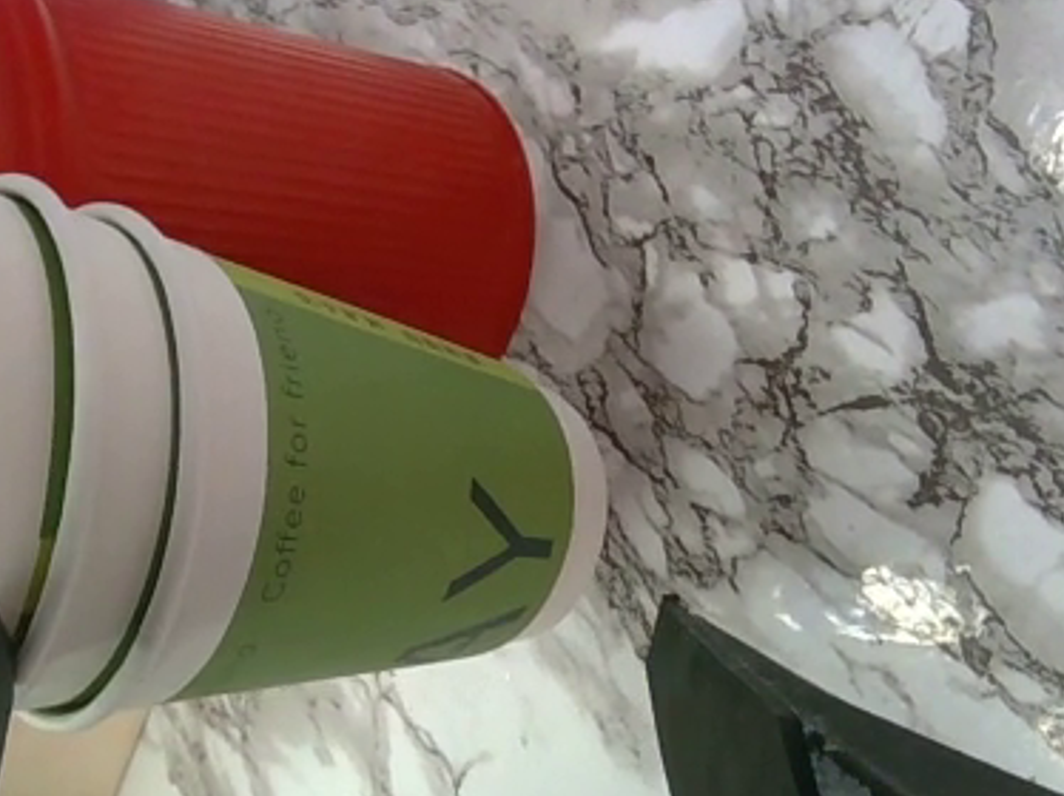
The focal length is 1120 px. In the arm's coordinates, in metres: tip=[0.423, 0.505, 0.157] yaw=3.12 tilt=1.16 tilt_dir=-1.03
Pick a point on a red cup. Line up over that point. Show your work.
Red cup: pixel (354, 174)
Where the gripper would land: (849, 590)
Gap right in the image ≈ -0.085 m
Gap up in the image ≈ 0.097 m
Image right, in the arm's axes = (cos(yaw), sin(yaw)) = (cos(3.12), sin(3.12)) = (-1.000, 0.022)
Image up, in the arm's axes = (-sin(yaw), cos(yaw)) = (-0.022, -1.000)
Move = gap right × image right + gap up × image up = -0.085 × (-1.000, 0.022) + 0.097 × (-0.022, -1.000) = (0.083, -0.099) m
New position = tip + move = (0.423, 0.505) + (0.083, -0.099) = (0.506, 0.406) m
Length of the move = √(0.083² + (-0.099)²) = 0.129 m
Lined up to begin with (within 0.02 m)? 0.129 ≥ 0.02, so no
